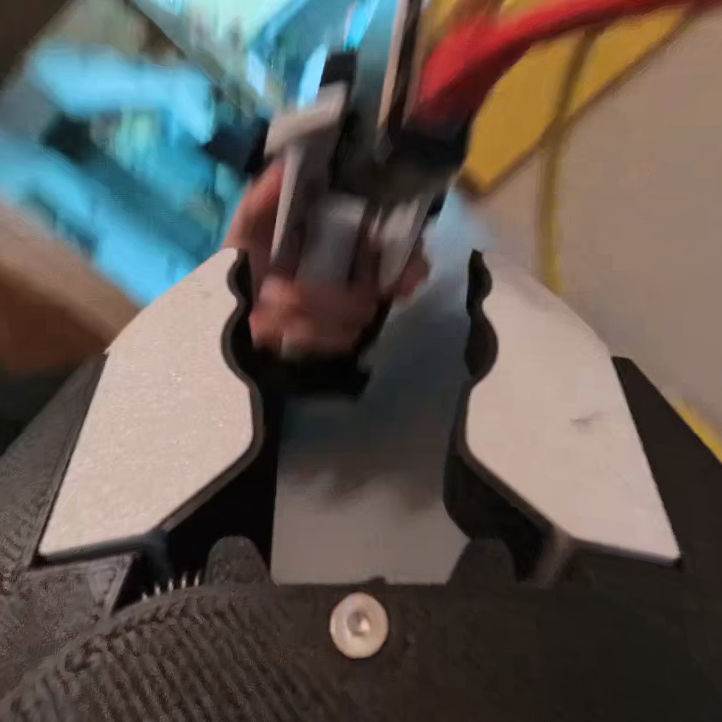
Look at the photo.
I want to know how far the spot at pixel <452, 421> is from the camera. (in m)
0.243
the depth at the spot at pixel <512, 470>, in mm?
73
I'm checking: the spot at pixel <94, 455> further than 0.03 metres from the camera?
Yes.
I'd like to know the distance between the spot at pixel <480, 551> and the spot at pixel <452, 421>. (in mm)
181
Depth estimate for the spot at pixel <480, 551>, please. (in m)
0.064
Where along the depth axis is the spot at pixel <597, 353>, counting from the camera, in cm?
9.2
